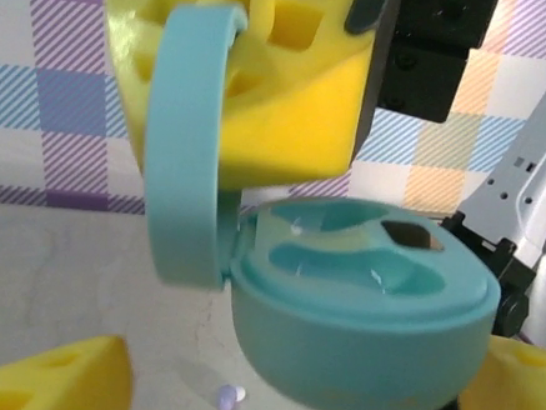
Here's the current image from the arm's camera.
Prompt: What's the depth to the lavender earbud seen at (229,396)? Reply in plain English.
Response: Seen from the camera, the lavender earbud seen at (229,396) lies at a depth of 409 millimetres.

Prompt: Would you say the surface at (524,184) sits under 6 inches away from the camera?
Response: No

